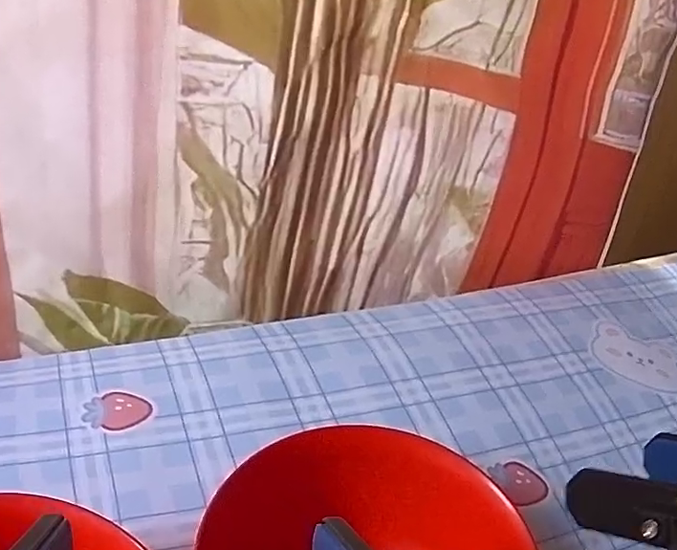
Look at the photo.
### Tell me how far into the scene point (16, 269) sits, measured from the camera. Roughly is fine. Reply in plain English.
The distance from the camera to point (16, 269) is 16 in.

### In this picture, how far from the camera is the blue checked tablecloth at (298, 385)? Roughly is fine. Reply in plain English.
From the lens, the blue checked tablecloth at (298, 385) is about 13 in away.

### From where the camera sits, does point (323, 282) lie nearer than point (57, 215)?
no

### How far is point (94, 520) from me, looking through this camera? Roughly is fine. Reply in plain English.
From the lens, point (94, 520) is about 8 in away.

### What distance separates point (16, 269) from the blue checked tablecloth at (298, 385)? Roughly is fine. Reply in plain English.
Point (16, 269) and the blue checked tablecloth at (298, 385) sit about 7 in from each other.

